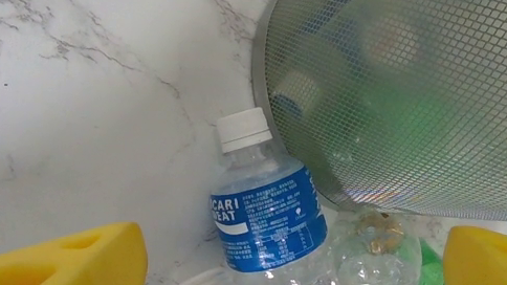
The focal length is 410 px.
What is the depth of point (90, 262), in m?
0.073
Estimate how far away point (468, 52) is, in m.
0.178
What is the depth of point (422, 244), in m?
0.346
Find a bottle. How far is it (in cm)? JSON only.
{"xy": [267, 214], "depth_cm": 22.4}
